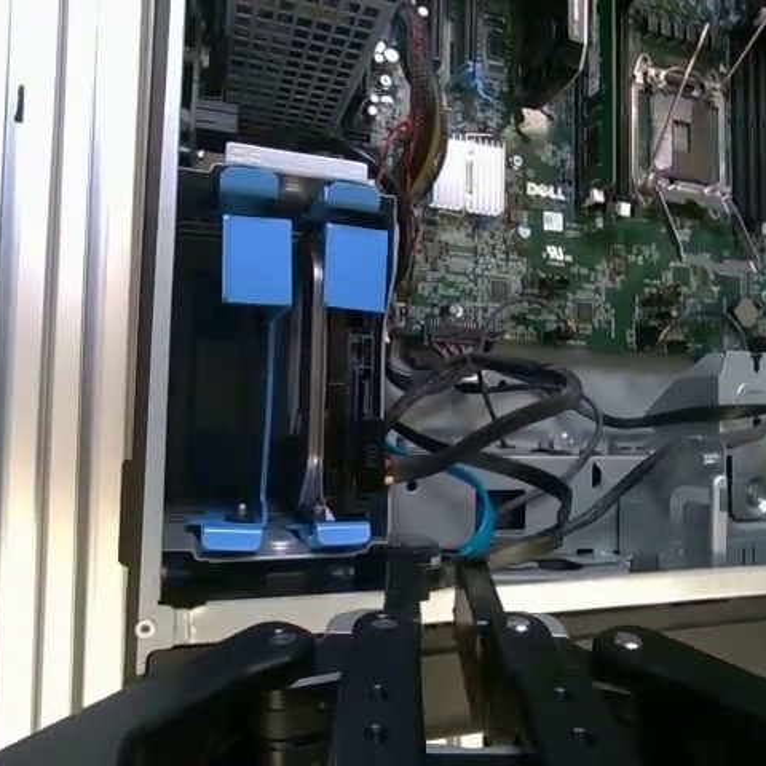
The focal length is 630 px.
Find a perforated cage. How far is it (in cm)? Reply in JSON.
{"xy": [300, 55], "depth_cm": 22.3}
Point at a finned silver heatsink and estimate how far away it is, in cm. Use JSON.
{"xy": [471, 182], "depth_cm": 35.3}
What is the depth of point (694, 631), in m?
0.212
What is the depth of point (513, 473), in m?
0.259
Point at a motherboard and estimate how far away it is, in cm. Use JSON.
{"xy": [549, 246], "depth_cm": 37.4}
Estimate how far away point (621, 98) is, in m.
0.387
